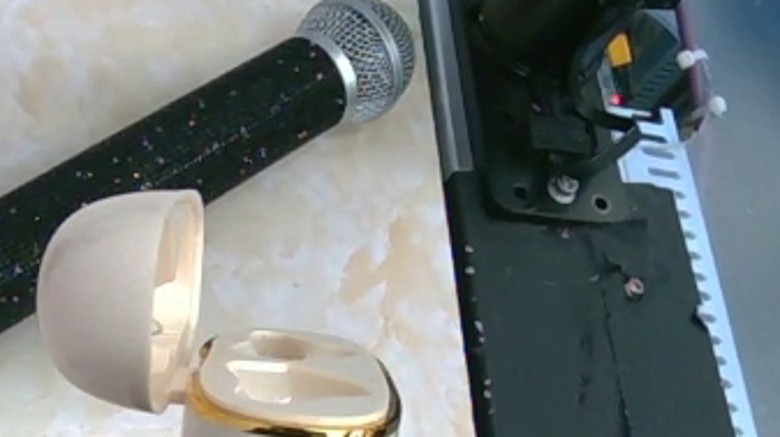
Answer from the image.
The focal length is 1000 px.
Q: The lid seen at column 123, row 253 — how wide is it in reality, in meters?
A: 0.020 m
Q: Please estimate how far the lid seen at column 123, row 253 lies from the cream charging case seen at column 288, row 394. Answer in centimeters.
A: 3.2 cm
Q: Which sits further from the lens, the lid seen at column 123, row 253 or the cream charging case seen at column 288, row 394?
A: The lid
